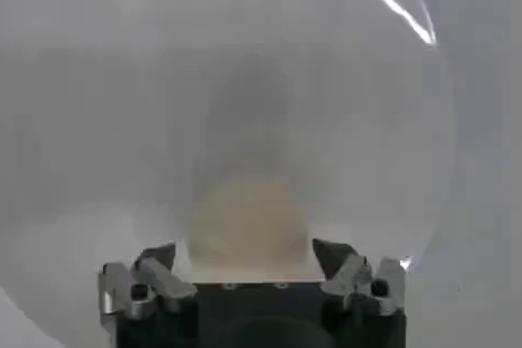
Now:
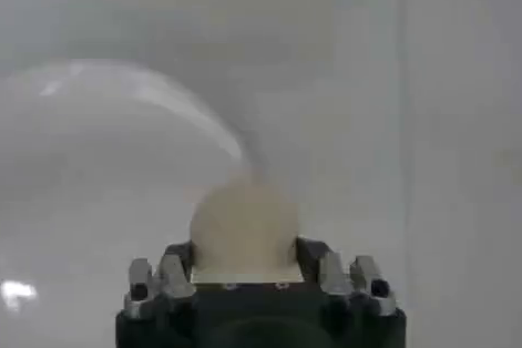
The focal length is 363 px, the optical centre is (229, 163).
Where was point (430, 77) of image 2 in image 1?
out of view
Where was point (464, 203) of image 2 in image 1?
out of view
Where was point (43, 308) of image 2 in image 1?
[150, 230]
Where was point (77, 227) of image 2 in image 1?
[190, 118]
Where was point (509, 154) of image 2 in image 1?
out of view
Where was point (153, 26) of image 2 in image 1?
out of view
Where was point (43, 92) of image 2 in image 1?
out of view
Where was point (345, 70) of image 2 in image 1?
out of view
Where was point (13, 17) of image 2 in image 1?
out of view
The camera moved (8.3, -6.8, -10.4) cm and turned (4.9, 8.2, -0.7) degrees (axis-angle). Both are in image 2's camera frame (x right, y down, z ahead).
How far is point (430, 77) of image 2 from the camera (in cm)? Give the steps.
Same point in image 1: out of view, so can't triangulate
Depth ≈ 47.1 cm
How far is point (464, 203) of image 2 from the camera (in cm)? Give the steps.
Same point in image 1: out of view, so can't triangulate
Depth ≈ 47.2 cm
